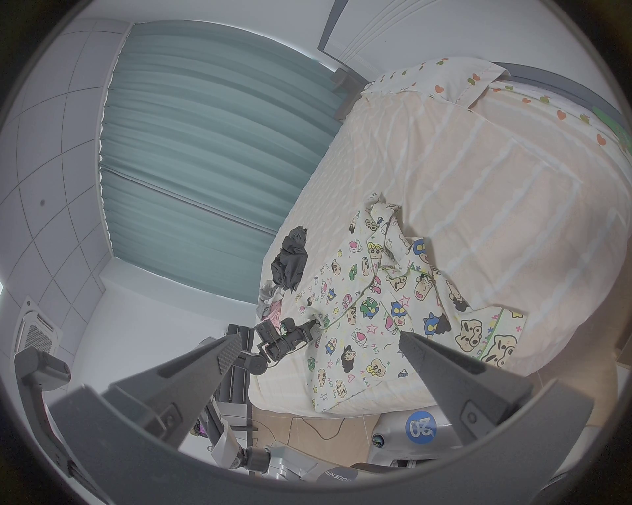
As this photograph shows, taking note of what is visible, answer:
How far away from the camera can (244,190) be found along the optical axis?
1628 mm

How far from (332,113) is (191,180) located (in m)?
1.540

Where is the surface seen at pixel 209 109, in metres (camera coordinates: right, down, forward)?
(-0.924, -1.248, 1.051)

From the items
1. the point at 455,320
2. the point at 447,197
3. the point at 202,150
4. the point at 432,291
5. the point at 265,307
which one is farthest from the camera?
the point at 202,150

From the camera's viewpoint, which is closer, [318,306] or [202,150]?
[318,306]

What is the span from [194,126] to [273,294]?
1.640m

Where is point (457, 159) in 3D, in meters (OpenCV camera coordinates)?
(0.296, -0.195, 0.264)

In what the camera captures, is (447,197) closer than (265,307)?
Yes

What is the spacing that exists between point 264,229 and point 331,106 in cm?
147.8

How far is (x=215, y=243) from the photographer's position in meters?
1.992

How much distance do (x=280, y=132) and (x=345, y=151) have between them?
0.852 metres

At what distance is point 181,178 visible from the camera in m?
1.398

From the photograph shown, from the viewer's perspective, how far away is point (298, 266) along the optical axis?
0.842 m

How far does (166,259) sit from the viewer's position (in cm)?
203.3

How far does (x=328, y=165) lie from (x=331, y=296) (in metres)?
0.875

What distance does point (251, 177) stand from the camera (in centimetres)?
154.9

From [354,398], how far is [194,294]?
2974mm

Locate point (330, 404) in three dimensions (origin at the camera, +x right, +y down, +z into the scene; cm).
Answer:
(4.1, 41.4, 36.9)

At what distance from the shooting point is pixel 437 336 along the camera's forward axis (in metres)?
0.220

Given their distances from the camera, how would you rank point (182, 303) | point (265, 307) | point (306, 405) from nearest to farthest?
point (306, 405) → point (265, 307) → point (182, 303)

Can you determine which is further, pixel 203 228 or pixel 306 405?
pixel 203 228

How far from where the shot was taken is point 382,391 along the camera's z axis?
0.915 feet

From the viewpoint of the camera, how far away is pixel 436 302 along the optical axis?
23.2 cm
